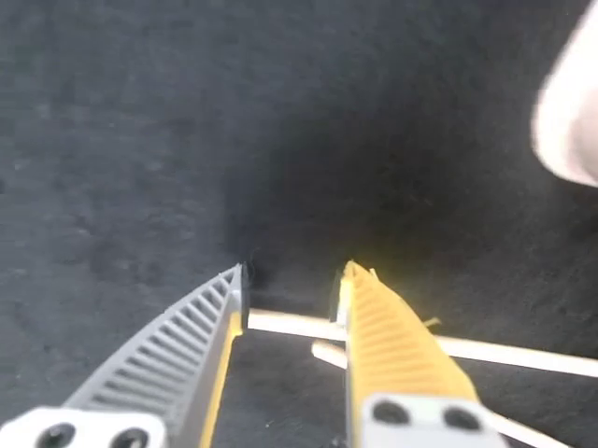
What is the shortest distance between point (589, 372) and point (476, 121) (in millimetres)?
108

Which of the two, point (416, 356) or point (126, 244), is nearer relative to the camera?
point (416, 356)

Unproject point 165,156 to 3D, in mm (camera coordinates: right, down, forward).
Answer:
(-30, -15, 103)

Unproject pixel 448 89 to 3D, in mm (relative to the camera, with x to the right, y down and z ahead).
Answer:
(36, -29, 97)

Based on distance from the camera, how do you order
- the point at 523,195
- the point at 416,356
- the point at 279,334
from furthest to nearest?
the point at 279,334
the point at 523,195
the point at 416,356

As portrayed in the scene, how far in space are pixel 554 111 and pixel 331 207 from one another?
5.7 centimetres

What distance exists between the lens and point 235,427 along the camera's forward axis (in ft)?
0.522

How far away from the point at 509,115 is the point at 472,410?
6.6 cm

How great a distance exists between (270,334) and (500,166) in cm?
8.2

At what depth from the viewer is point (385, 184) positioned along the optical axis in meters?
0.109

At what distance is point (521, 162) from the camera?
0.349ft

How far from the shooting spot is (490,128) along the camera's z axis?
102 mm

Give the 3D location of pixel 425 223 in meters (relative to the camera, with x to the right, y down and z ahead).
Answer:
(0.037, 0.001, 0.115)

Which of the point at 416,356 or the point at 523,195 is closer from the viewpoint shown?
the point at 416,356

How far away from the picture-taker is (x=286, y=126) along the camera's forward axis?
0.100 meters

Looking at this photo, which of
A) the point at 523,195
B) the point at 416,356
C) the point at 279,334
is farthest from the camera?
the point at 279,334

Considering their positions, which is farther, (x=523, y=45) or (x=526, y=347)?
(x=526, y=347)

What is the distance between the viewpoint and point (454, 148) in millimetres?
104

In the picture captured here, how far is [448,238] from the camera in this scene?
0.118m

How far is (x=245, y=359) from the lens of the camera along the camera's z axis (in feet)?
0.462

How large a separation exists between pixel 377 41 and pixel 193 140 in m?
0.047

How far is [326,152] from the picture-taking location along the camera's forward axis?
0.104 m
